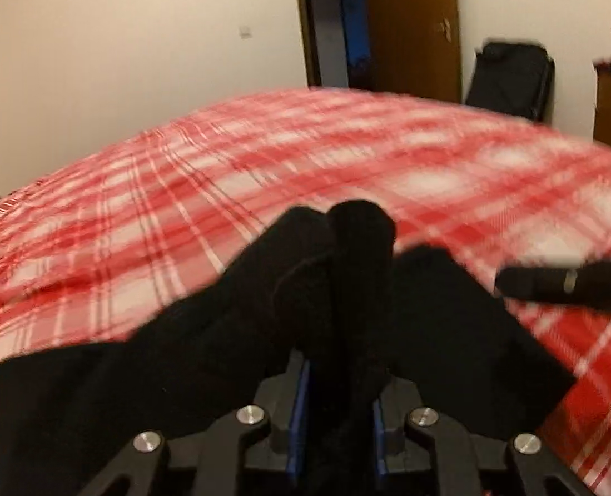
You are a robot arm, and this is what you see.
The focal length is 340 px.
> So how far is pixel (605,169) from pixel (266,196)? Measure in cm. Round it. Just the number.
50
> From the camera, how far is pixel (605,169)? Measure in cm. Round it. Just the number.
36
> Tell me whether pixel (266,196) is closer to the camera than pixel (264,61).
Yes
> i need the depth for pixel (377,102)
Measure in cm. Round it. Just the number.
89
